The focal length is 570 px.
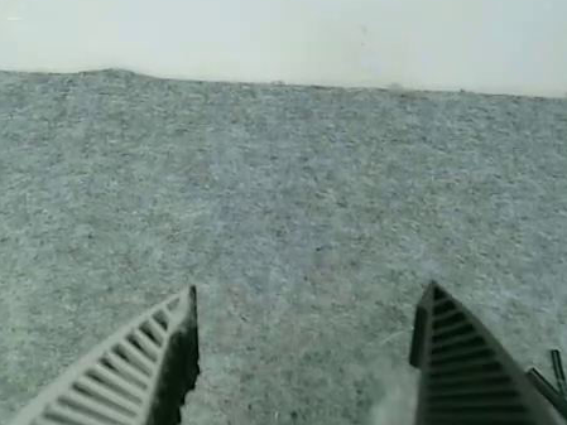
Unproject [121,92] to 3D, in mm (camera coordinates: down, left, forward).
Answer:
(-77, 103, 359)

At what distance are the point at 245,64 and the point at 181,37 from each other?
0.148 ft

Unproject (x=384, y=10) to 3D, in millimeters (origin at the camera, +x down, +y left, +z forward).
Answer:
(-123, -61, 348)

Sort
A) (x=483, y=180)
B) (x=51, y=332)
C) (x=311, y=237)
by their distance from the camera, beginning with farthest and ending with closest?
(x=483, y=180)
(x=311, y=237)
(x=51, y=332)

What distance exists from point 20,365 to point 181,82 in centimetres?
20.7

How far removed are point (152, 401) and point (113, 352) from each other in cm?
1.3

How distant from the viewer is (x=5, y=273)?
26.4 cm

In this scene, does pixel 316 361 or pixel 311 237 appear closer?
pixel 316 361

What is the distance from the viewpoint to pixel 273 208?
30.4 centimetres

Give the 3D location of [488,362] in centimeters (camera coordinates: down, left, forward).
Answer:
(2.6, -3.5, 10.0)

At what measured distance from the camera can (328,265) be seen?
0.927ft

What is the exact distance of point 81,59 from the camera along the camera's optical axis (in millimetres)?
368

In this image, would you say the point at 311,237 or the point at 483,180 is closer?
the point at 311,237

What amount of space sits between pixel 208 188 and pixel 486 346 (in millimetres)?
223

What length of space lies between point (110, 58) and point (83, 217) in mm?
130

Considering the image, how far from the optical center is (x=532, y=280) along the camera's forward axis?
286 mm

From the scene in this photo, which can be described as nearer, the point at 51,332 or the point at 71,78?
the point at 51,332

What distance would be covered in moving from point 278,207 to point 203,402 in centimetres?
11.3

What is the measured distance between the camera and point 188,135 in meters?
0.337

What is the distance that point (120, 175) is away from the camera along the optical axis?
311 millimetres

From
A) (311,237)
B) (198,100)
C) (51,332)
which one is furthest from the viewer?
(198,100)

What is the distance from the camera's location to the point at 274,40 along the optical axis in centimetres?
36.1

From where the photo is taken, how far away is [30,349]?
0.239 meters
